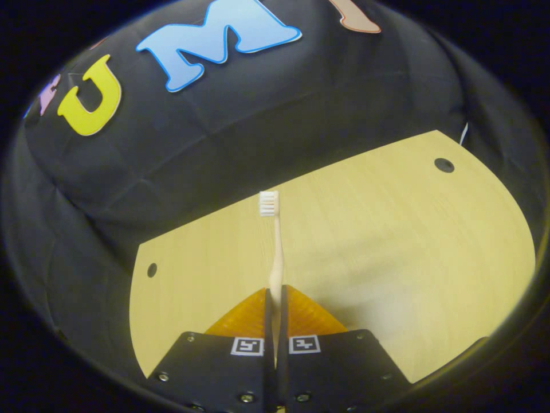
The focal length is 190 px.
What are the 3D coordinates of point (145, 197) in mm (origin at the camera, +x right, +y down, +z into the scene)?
(-487, -52, 595)

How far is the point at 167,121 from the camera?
0.416 metres

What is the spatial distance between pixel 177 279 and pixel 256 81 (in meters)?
0.592

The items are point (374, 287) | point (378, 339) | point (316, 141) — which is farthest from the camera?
point (316, 141)

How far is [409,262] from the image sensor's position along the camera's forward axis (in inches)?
9.06

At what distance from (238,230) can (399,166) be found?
0.417 m

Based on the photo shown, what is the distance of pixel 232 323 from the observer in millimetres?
84

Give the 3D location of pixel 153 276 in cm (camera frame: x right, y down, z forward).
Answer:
(-36.8, 22.9, 44.7)

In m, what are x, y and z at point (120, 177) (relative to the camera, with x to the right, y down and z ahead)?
(-0.566, -0.141, 0.514)

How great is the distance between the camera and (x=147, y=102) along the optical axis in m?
0.356

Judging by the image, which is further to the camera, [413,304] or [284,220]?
[284,220]

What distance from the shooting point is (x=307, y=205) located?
1.320 feet

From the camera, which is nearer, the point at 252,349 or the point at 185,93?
the point at 252,349

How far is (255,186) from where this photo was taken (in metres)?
0.607

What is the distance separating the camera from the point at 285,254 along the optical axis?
342 millimetres

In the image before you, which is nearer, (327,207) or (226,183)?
(327,207)

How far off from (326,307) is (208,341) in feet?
0.787

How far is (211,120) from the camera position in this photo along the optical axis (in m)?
0.432

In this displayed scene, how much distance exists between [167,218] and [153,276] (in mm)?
313

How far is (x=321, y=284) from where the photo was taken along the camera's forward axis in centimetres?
27.5

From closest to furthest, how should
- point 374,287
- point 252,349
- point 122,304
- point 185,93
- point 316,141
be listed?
point 252,349
point 374,287
point 185,93
point 316,141
point 122,304

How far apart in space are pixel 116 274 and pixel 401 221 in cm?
146.3

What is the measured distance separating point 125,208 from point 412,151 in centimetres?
102.6
